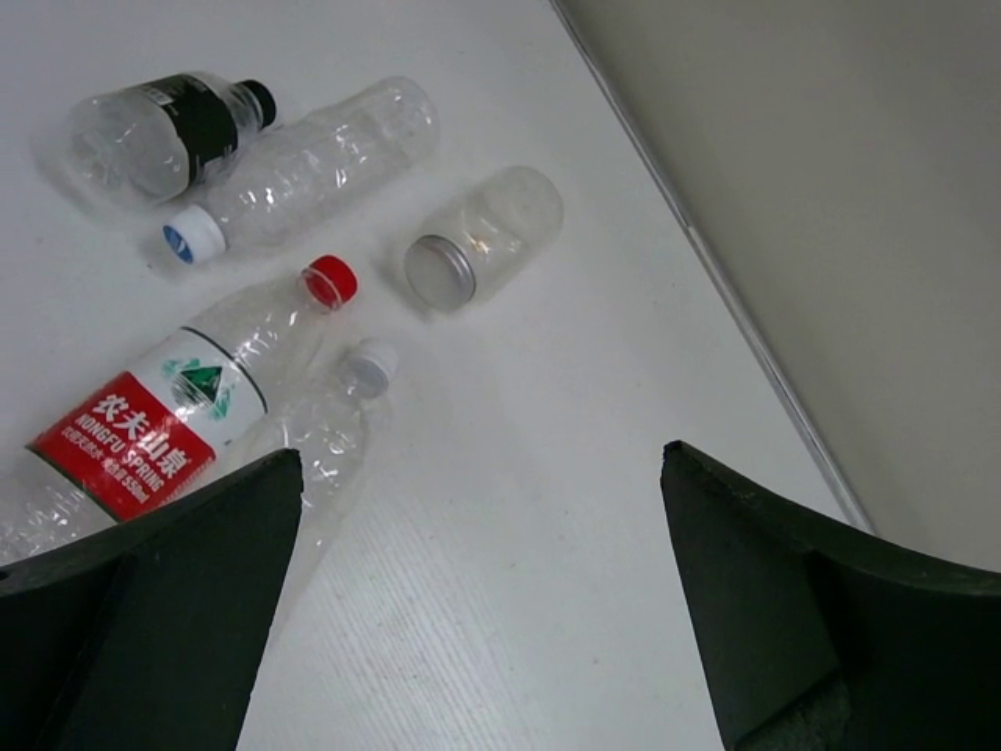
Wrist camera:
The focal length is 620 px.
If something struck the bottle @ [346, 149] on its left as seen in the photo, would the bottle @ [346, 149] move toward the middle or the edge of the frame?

the middle

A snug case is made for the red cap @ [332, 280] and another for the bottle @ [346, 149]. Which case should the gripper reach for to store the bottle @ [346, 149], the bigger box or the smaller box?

the bigger box

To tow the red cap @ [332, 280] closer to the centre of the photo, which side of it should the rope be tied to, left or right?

right

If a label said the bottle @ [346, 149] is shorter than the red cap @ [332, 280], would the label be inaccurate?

yes

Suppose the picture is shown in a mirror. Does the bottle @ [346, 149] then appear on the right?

yes

